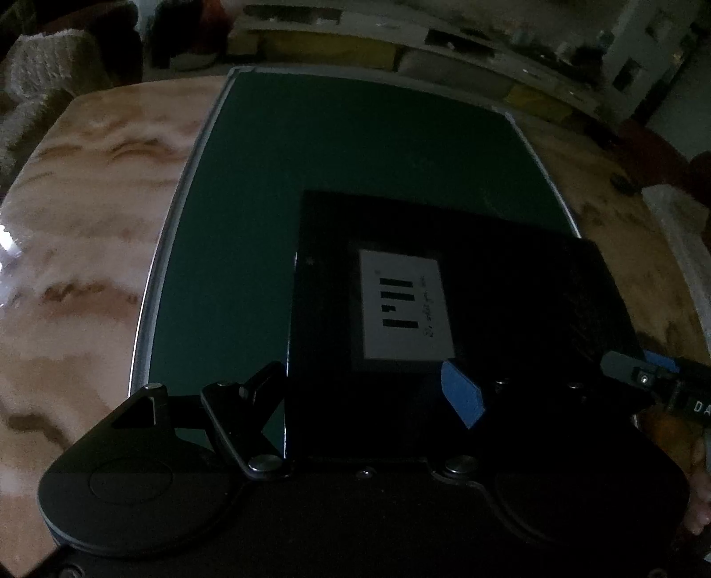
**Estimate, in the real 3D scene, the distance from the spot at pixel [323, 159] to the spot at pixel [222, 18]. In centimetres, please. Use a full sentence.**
The direct distance between the spot at pixel [323, 159] and the spot at pixel [222, 18] works out to 155.4 centimetres.

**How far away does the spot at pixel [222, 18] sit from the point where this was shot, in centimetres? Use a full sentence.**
Along the camera's viewing axis, the spot at pixel [222, 18] is 115.1 centimetres out.

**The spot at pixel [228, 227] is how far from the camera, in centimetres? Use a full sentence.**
The distance between the lens and the spot at pixel [228, 227] is 31.7 centimetres.

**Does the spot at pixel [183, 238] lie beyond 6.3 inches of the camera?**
yes

